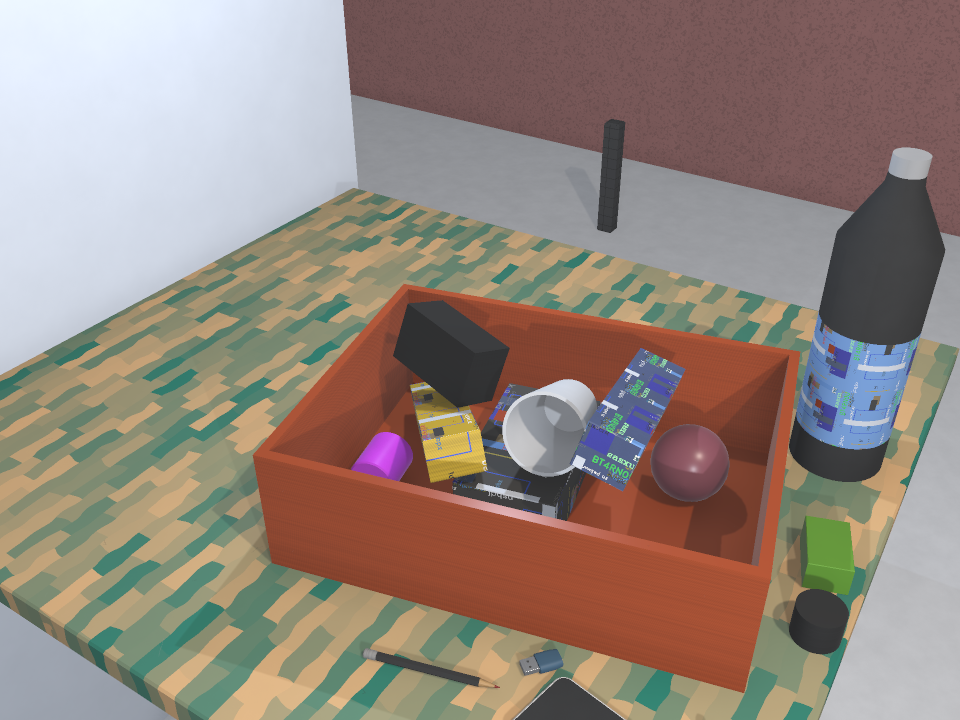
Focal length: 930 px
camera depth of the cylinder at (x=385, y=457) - 858 mm
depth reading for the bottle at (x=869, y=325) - 802 mm
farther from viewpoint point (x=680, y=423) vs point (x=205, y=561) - point (x=680, y=423)
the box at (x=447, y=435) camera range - 773 mm
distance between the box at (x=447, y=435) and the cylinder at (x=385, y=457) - 108 mm
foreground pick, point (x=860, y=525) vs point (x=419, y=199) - point (x=860, y=525)
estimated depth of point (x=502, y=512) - 685 mm
